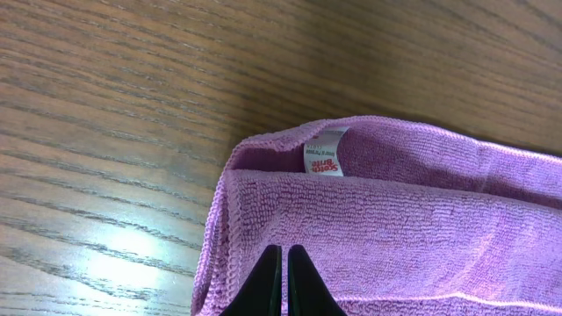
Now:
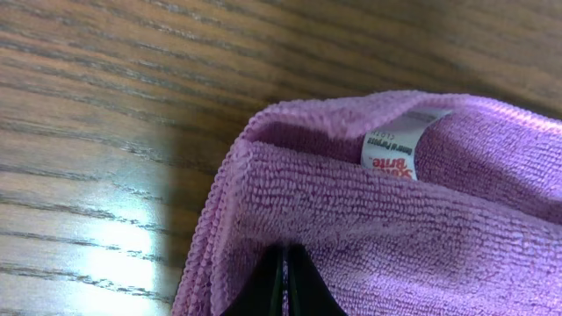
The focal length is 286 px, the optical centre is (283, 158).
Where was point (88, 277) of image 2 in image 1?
[144, 229]
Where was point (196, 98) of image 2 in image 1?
[219, 122]
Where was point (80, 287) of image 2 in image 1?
[139, 235]
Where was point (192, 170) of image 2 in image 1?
[214, 165]
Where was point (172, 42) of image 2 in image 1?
[207, 89]
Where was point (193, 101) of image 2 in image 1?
[217, 123]
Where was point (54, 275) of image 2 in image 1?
[124, 226]
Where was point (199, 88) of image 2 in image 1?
[221, 116]
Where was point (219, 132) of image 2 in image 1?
[231, 143]
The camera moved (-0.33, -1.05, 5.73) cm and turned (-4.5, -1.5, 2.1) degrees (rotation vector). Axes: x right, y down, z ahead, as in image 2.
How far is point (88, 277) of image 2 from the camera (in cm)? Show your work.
In image 1: (144, 229)
Lens distortion: small
With the camera's turn undone = (144, 229) rotated by (4.5, 1.5, -2.1) degrees = (158, 210)
Disparity in x = 158 - 88 = 70 px
Pixels from centre = 158 - 283 = -125 px
Depth = (focal length · move right - pixels from centre · move ahead) / disparity = (286 · (-0.33) - (-125) · 5.73) / 70 = (-94.38 - (-716.25)) / 70 = 621.87 / 70 = 8.9 cm
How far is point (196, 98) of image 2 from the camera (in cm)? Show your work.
In image 1: (219, 122)
Lens distortion: small
With the camera's turn undone = (219, 122) rotated by (4.5, 1.5, -2.1) degrees = (224, 101)
Disparity in x = 224 - 196 = 28 px
Pixels from centre = 224 - 283 = -59 px
Depth = (focal length · move right - pixels from centre · move ahead) / disparity = (286 · (-0.33) - (-59) · 5.73) / 28 = (-94.38 - (-338.07)) / 28 = 243.69 / 28 = 8.7 cm
